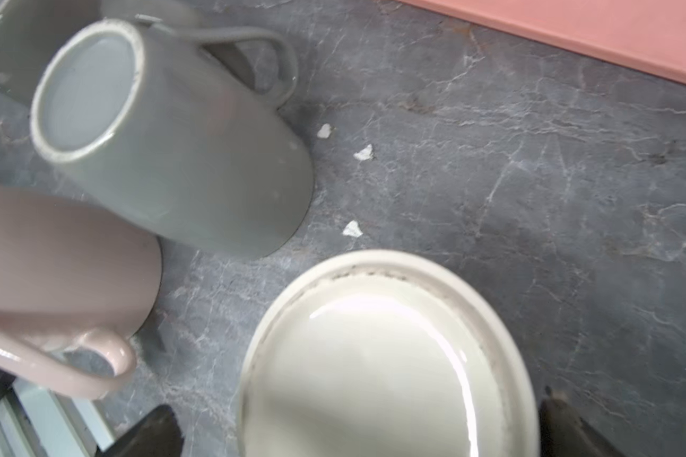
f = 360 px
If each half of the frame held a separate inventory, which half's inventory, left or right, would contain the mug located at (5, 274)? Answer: left
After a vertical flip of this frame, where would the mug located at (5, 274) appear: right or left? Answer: left
